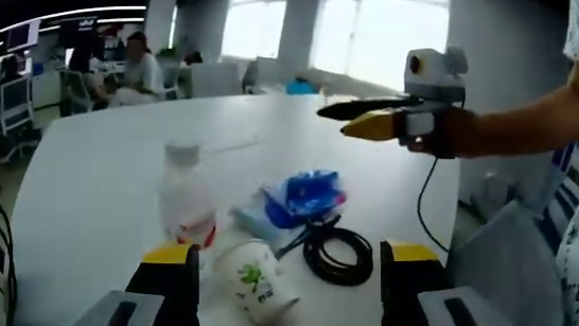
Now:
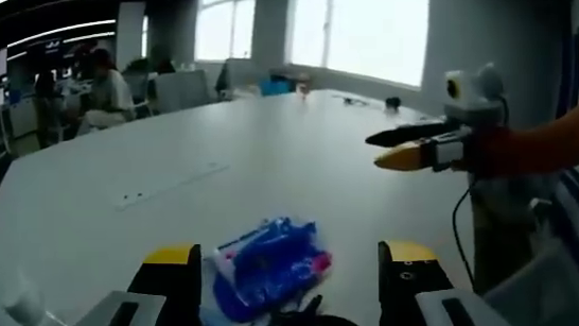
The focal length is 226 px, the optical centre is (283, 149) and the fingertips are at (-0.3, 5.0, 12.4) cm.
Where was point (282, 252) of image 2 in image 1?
[314, 187]
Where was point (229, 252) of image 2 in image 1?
[276, 185]
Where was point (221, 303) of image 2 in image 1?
[270, 216]
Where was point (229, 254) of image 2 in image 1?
[276, 189]
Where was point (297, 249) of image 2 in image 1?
[324, 187]
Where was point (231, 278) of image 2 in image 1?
[280, 198]
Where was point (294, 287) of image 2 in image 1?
[322, 209]
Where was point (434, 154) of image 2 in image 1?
[404, 124]
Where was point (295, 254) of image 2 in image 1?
[322, 190]
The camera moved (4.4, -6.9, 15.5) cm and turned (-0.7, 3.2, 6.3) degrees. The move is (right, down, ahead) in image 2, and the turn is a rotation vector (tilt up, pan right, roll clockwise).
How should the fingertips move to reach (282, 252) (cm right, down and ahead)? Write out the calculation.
In image 1: (314, 187)
Lens distortion: too large to triangulate
Estimated depth ≈ 26.5 cm
Right of the camera ≈ -0.1 cm
Down from the camera ≈ 12.9 cm
From the fingertips = (right, down, depth) - fingertips = (-0.1, 12.9, 26.5) - (-0.3, 5.0, 12.4) = (0.2, 7.9, 14.1) cm
Between the fingers? no
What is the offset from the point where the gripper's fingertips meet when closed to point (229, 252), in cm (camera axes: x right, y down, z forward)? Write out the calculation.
In image 1: (276, 185)
Lens distortion: too large to triangulate
Estimated depth ≈ 28.0 cm
Right of the camera ≈ -7.4 cm
Down from the camera ≈ 14.0 cm
From the fingertips = (right, down, depth) - fingertips = (-7.4, 14.0, 28.0) - (-0.3, 5.0, 12.4) = (-7.1, 9.0, 15.6) cm
Between the fingers? no
